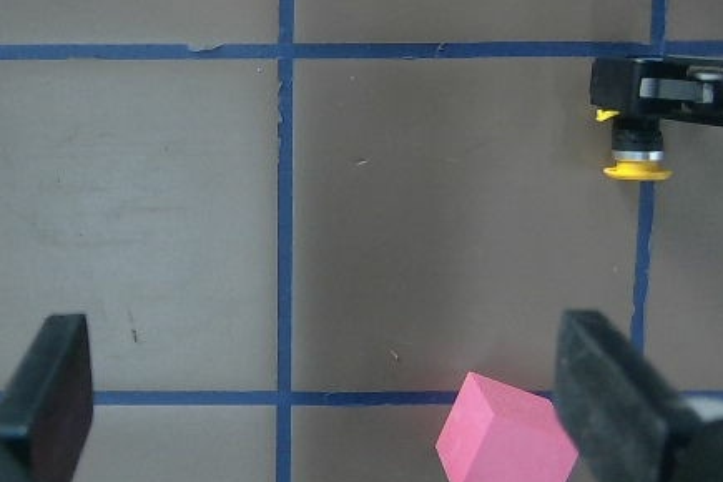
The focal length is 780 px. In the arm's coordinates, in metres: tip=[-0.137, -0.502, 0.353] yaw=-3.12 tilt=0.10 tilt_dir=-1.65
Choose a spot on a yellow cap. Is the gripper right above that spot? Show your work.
Yellow cap: at (627, 172)
Going straight down, the gripper lands at: (291, 143)
Error right in the picture ≈ 0.208 m
Error up in the picture ≈ -0.017 m
Picture right, in the arm's axes = (cos(yaw), sin(yaw)) = (cos(-3.12), sin(-3.12)) = (-1.000, -0.022)
Picture up, in the arm's axes = (-sin(yaw), cos(yaw)) = (0.022, -1.000)
Move = error right × picture right + error up × picture up = 0.208 × (-1.000, -0.022) + (-0.017) × (0.022, -1.000) = (-0.208, 0.012) m
New position = tip + move = (-0.137, -0.502) + (-0.208, 0.012) = (-0.345, -0.490) m
Distance to move = √((-0.208)² + 0.012²) = 0.208 m
Lined up (within 0.02 m)? 0.208 ≥ 0.02, so no
